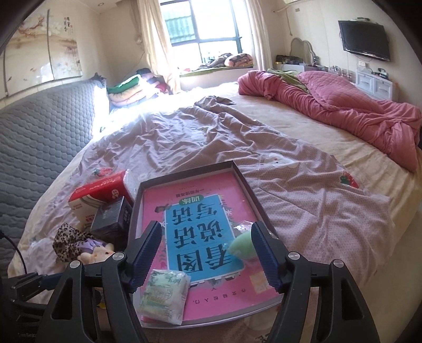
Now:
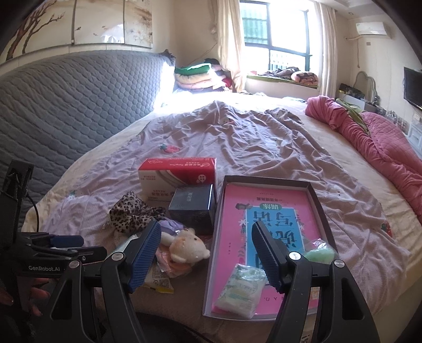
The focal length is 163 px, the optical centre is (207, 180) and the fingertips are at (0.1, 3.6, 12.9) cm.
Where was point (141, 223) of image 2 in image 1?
[76, 250]
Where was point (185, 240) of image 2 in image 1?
[97, 256]
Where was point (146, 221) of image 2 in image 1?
[79, 247]
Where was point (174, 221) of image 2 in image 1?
[94, 240]
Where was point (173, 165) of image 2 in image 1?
[92, 188]
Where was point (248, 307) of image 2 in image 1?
[166, 314]
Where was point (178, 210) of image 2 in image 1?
[96, 229]
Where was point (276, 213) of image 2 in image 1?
[197, 205]
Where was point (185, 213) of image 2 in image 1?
[102, 230]
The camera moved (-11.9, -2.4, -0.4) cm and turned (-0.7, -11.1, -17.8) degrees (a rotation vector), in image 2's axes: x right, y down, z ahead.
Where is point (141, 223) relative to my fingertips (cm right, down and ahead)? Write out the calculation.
In image 1: (76, 250)
Lens distortion: too large to triangulate
Depth ≈ 27.1 cm
Right of the camera ≈ -12.0 cm
Down from the camera ≈ 7.8 cm
From the fingertips = (right, down, depth) - fingertips = (-12.0, 7.8, 27.1) - (0.1, 3.6, 12.9) = (-12.1, 4.2, 14.2) cm
Would closing now pinch that exact spot? no
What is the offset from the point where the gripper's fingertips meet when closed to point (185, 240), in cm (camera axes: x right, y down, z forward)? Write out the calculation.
In image 1: (97, 256)
Lens distortion: too large to triangulate
Depth ≈ 21.3 cm
Right of the camera ≈ -3.1 cm
Down from the camera ≈ 8.2 cm
From the fingertips = (right, down, depth) - fingertips = (-3.1, 8.2, 21.3) - (0.1, 3.6, 12.9) = (-3.2, 4.6, 8.4) cm
Would closing now pinch that exact spot? no
